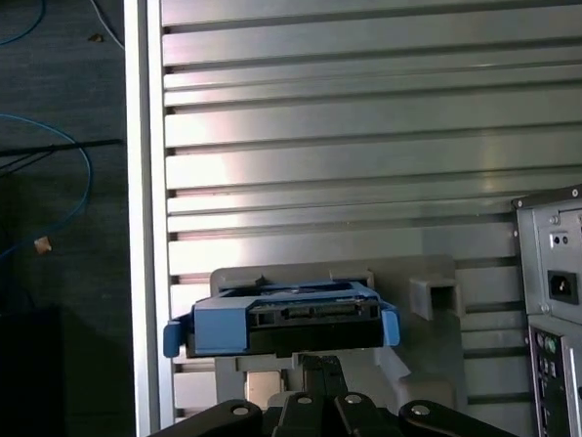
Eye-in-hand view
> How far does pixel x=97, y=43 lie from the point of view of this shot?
49.8 inches
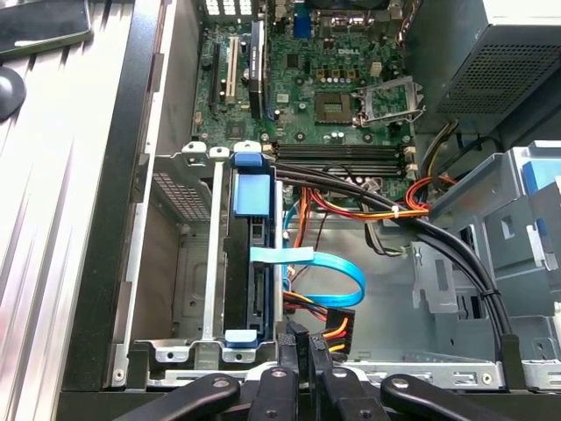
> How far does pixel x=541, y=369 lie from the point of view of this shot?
6.8 inches
